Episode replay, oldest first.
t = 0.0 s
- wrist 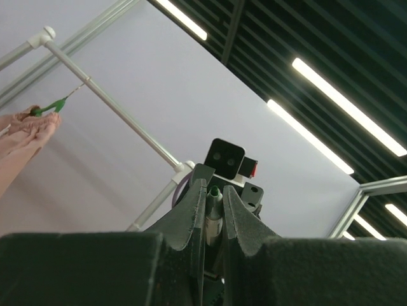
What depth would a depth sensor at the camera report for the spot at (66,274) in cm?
3.1cm
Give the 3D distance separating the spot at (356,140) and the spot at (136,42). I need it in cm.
210.9cm
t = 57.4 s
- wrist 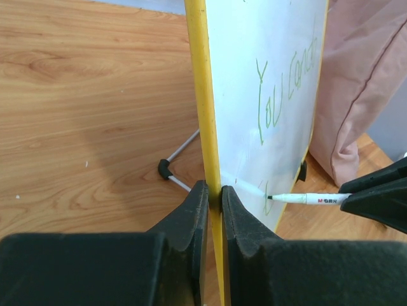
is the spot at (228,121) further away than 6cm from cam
yes
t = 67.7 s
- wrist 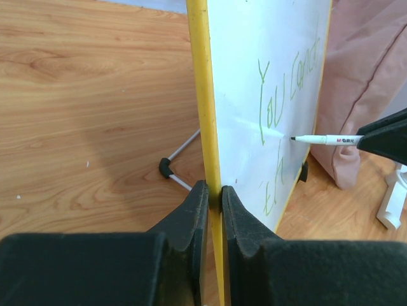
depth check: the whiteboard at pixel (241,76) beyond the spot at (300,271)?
yes
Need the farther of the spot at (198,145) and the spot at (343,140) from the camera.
the spot at (198,145)
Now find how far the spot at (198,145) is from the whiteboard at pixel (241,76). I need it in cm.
23.1cm
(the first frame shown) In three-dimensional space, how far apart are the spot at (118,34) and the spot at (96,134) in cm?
35.4cm
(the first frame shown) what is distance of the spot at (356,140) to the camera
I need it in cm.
232.4cm
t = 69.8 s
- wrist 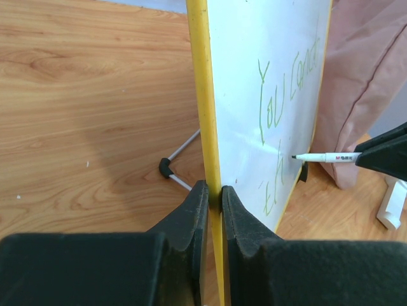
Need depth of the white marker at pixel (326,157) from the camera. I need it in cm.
27.3cm
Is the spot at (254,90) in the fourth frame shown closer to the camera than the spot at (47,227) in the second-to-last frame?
yes
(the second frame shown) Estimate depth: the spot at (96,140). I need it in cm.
29.8cm
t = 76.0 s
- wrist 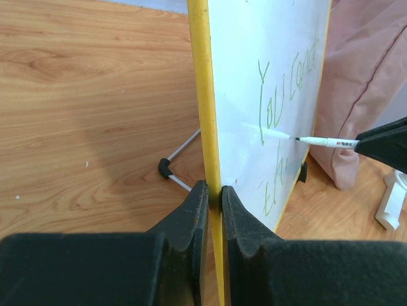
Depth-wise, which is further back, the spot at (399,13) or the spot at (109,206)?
the spot at (399,13)
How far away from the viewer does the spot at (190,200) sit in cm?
11.2cm
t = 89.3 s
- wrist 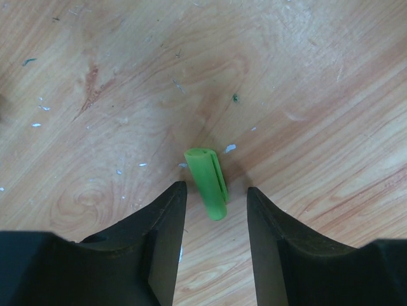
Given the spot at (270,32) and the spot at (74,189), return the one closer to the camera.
the spot at (270,32)
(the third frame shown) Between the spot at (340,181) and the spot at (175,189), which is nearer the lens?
the spot at (175,189)
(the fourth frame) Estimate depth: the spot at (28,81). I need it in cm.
30.0cm
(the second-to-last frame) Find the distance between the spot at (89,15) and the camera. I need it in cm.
42.4cm
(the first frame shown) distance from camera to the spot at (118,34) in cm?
93.0cm
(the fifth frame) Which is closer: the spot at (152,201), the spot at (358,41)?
the spot at (152,201)
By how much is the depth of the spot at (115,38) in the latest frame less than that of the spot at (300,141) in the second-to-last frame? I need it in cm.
21.8cm
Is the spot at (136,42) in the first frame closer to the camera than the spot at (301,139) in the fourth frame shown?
no
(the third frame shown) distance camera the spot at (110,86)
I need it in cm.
35.4cm
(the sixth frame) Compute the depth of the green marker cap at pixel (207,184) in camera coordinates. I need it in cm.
13.9cm
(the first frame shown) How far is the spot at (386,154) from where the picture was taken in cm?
216.6cm
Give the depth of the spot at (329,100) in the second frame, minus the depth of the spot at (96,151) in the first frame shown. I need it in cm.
-39.6cm
